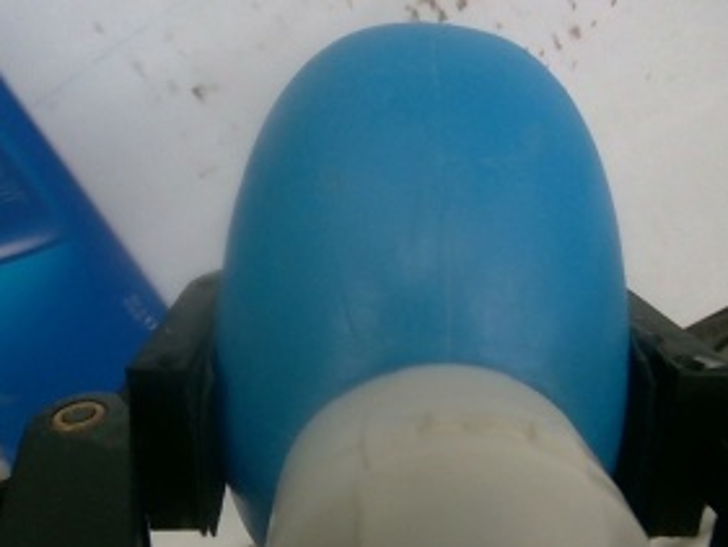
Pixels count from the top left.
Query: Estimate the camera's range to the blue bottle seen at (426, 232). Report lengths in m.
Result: 0.074 m
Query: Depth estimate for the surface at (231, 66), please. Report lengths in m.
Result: 0.286 m
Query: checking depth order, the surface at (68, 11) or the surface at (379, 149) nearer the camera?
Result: the surface at (379, 149)
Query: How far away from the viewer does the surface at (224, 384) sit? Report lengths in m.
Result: 0.082 m
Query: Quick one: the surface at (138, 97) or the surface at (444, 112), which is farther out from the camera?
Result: the surface at (138, 97)
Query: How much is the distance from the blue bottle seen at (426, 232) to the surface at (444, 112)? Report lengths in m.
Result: 0.018 m
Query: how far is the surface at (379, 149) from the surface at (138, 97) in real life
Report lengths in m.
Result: 0.254 m
